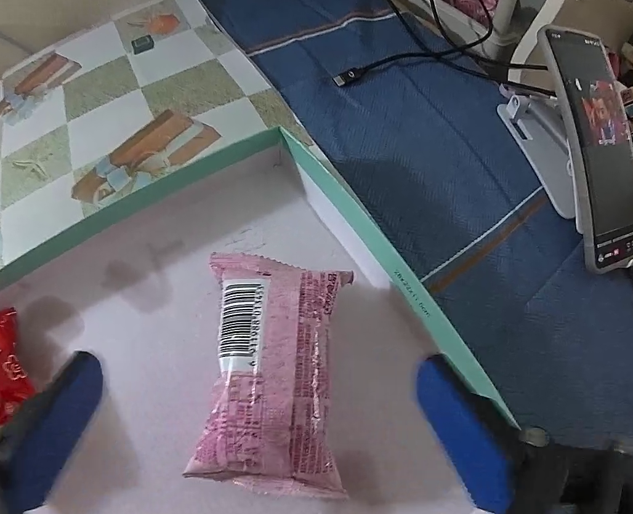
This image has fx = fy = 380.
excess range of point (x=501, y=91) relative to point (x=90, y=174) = 5.6 cm
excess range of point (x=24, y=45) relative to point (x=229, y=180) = 5.9 cm
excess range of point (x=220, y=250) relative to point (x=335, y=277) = 3.3 cm
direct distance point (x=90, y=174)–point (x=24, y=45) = 23.9 cm
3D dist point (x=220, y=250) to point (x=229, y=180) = 4.2 cm
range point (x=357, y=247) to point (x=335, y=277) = 3.6 cm
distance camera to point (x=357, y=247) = 19.3 cm
